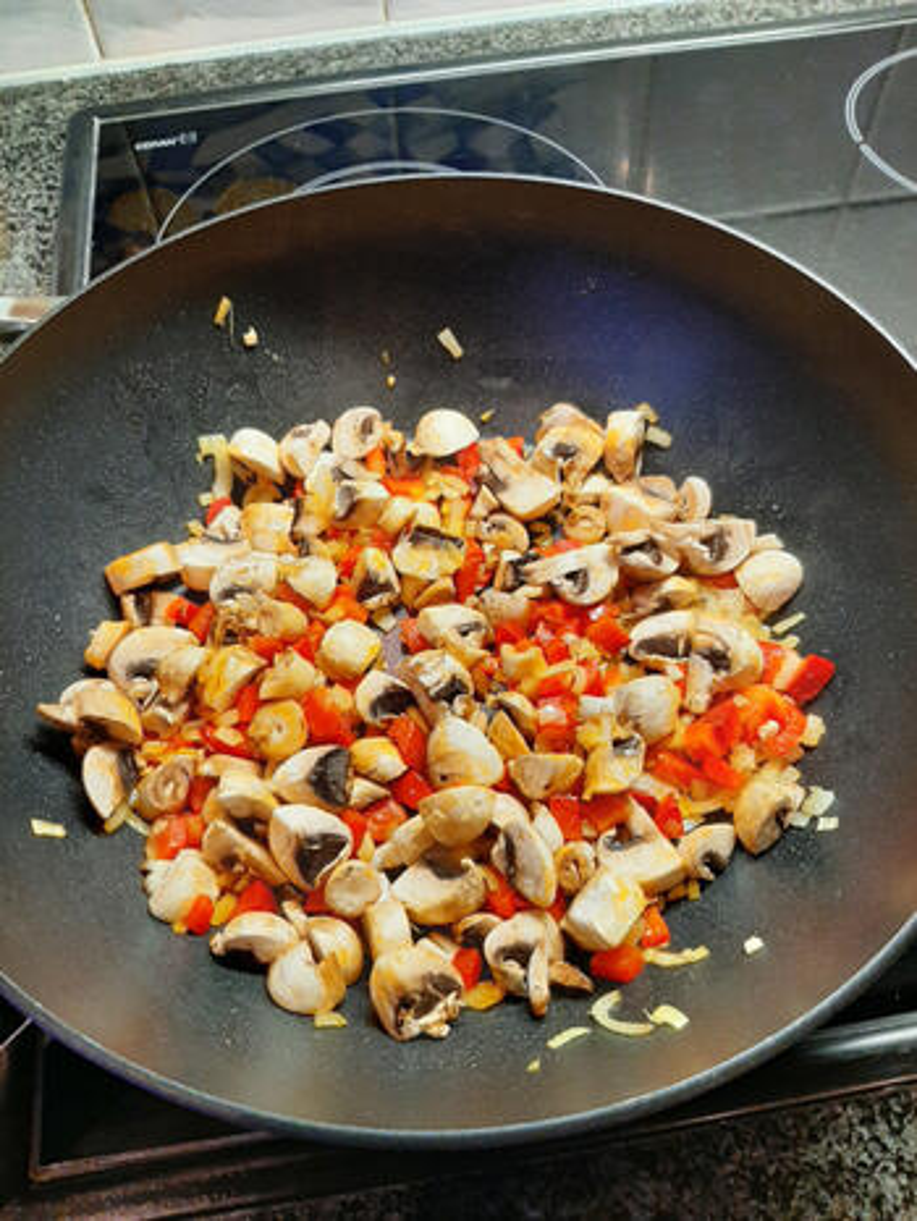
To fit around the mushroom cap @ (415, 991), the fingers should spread 3.1 centimetres.
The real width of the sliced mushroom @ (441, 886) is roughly 2.6 centimetres.
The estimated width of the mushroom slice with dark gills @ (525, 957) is 2.5 centimetres.
